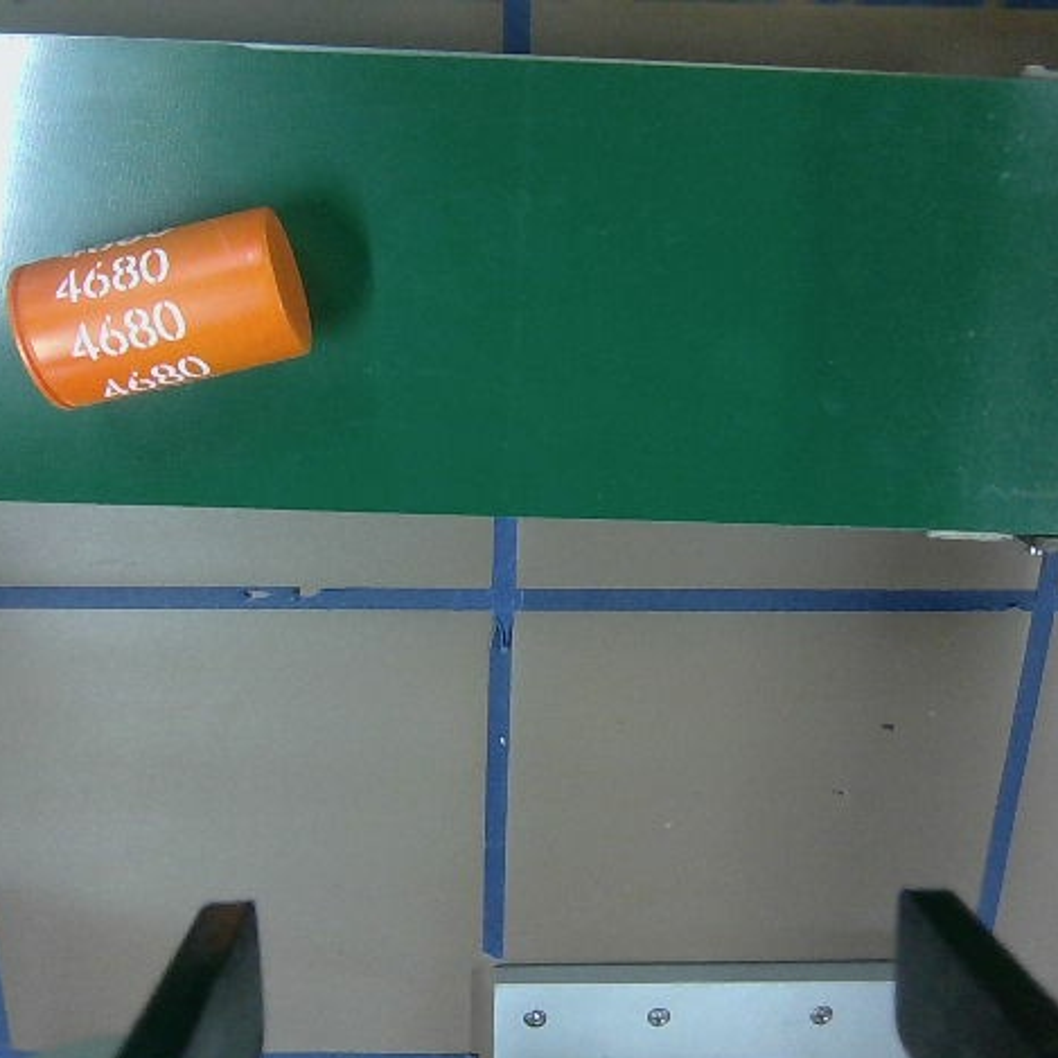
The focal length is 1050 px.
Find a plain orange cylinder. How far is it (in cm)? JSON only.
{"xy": [177, 305], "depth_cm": 31.0}
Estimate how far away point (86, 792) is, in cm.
47.8
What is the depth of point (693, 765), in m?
0.479
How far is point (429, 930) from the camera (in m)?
0.504
